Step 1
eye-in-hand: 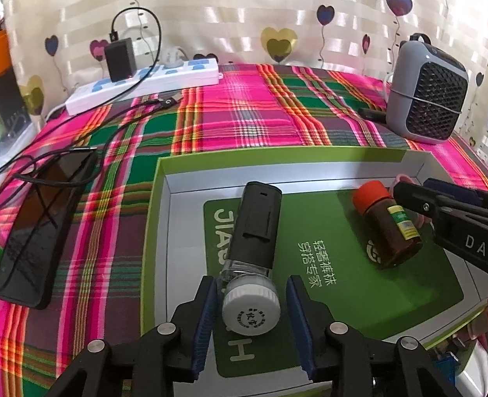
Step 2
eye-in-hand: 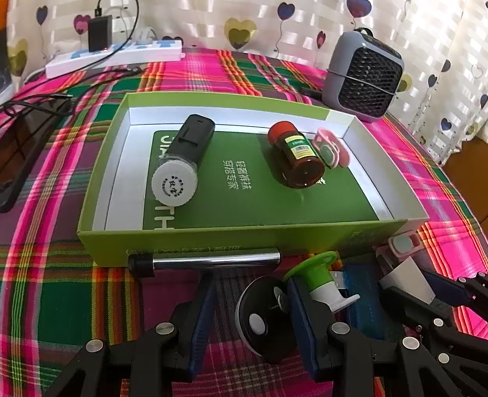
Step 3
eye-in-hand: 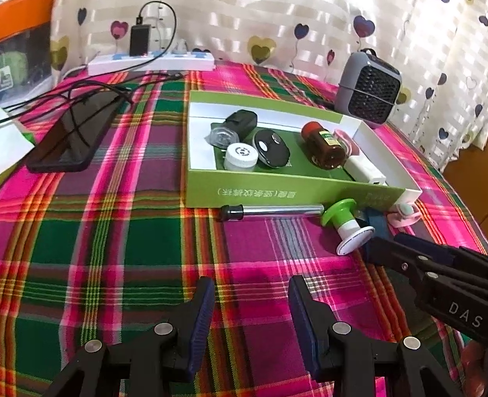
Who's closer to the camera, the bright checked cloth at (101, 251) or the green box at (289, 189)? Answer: The bright checked cloth.
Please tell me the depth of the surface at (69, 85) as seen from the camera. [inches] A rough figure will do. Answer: About 12 in.
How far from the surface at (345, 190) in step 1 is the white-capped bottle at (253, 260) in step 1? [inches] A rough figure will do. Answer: About 4 in.
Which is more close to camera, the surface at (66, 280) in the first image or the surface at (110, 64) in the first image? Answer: The surface at (66, 280) in the first image.
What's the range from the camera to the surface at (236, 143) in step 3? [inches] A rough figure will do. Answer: About 8 in.
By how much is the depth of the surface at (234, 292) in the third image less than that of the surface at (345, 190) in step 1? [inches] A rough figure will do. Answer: 2 in.
